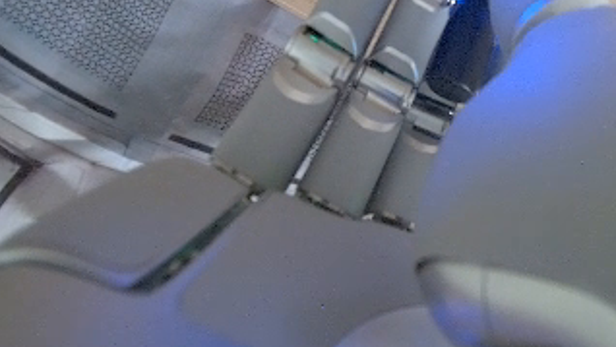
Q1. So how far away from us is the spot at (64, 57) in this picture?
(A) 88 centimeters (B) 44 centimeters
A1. (B) 44 centimeters

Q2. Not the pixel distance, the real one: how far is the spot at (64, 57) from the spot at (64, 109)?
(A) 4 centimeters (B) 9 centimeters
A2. (A) 4 centimeters

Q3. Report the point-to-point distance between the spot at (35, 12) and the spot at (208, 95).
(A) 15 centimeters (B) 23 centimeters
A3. (A) 15 centimeters

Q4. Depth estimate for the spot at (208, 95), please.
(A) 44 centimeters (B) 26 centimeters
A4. (A) 44 centimeters

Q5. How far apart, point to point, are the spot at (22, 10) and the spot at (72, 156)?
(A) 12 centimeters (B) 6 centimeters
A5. (A) 12 centimeters

